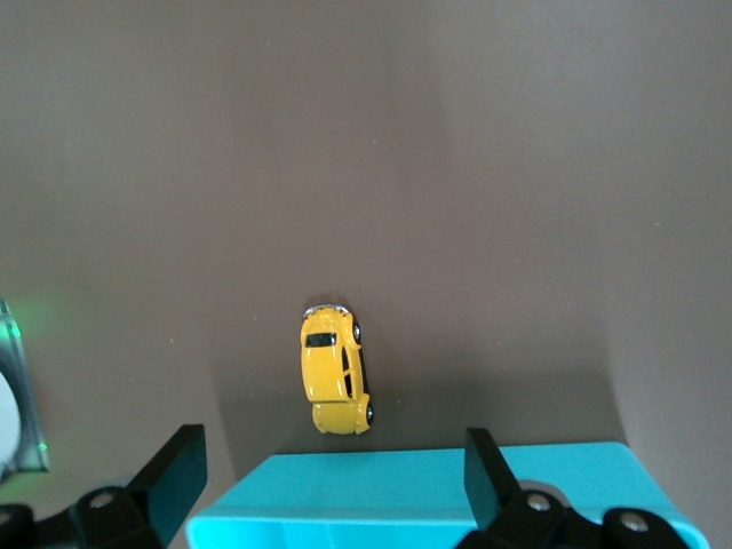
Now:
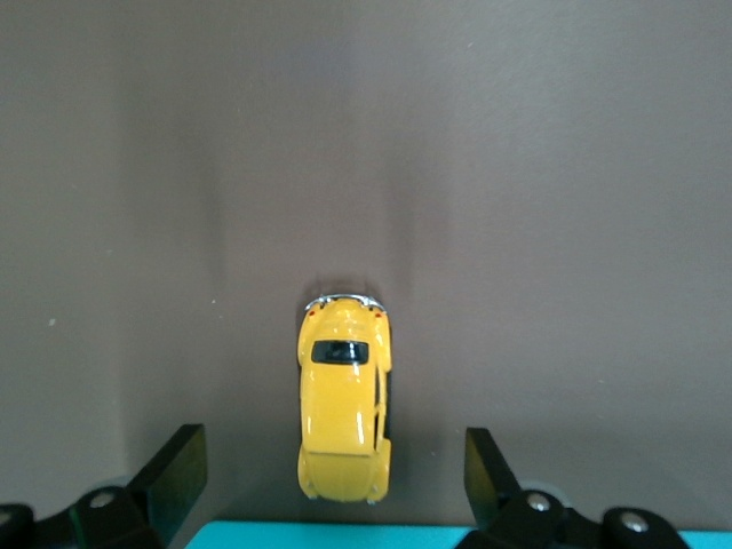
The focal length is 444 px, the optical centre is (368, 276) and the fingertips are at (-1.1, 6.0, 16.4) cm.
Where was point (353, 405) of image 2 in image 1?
[328, 369]
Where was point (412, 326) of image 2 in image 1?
[370, 320]
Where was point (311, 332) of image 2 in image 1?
[306, 329]
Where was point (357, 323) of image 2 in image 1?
[330, 321]
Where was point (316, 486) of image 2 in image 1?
[324, 425]
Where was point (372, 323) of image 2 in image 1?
[340, 320]
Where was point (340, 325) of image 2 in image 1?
[320, 324]
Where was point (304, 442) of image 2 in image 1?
[309, 398]
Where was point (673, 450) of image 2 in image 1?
[553, 384]
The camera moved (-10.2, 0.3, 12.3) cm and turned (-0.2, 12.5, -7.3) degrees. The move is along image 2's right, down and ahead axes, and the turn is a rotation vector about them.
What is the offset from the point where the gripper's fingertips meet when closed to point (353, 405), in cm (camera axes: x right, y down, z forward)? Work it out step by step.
In image 1: (328, 369)
Lens distortion: small
With the camera's turn undone = (328, 369) rotated by (0.2, -12.5, 7.3) degrees = (215, 359)
Parallax in x = 215 - 353 = -138 px
Pixels from centre = 215 - 368 = -153 px
Depth = (focal length * move right - pixels from centre * move ahead) / parallax = (444 * (-10.2) - (-153) * 12.3) / (-138) = (-4528.8 - (-1881.9)) / (-138) = -2646.9 / (-138) = 19.2 cm
Right of the camera = (x - centre x) * depth / focal length = (353 - 368) * 19.2 / 444 = -0.6 cm
Down from the camera = (y - centre y) * depth / focal length = (405 - 276) * 19.2 / 444 = 5.6 cm
From the fingertips = (right, down, depth) - fingertips = (-0.6, 5.6, 19.2) - (-1.1, 6.0, 16.4) = (0.5, -0.4, 2.8) cm
Would the fingertips close on that exact spot? no
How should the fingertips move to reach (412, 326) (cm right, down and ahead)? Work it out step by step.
In image 1: (370, 320)
Lens distortion: small
With the camera's turn undone = (370, 320) rotated by (0.2, -12.5, 7.3) degrees = (266, 313)
Parallax in x = 266 - 412 = -146 px
Pixels from centre = 266 - 368 = -102 px
Depth = (focal length * move right - pixels from centre * move ahead) / parallax = (444 * (-10.2) - (-102) * 12.3) / (-146) = (-4528.8 - (-1254.6)) / (-146) = -3274.2 / (-146) = 22.4 cm
Right of the camera = (x - centre x) * depth / focal length = (412 - 368) * 22.4 / 444 = 2.2 cm
Down from the camera = (y - centre y) * depth / focal length = (326 - 276) * 22.4 / 444 = 2.5 cm
From the fingertips = (right, down, depth) - fingertips = (2.2, 2.5, 22.4) - (-1.1, 6.0, 16.4) = (3.3, -3.5, 6.0) cm
Would the fingertips close on that exact spot? no
